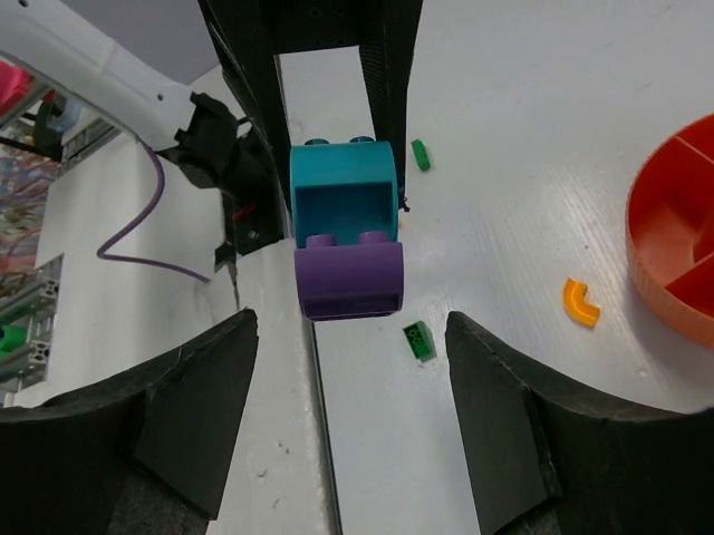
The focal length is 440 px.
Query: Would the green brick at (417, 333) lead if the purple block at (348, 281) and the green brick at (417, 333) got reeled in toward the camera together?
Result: No
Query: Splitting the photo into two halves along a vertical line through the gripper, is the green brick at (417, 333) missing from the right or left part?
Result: Left
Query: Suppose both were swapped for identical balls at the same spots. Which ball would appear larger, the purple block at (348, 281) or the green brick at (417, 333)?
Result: The purple block
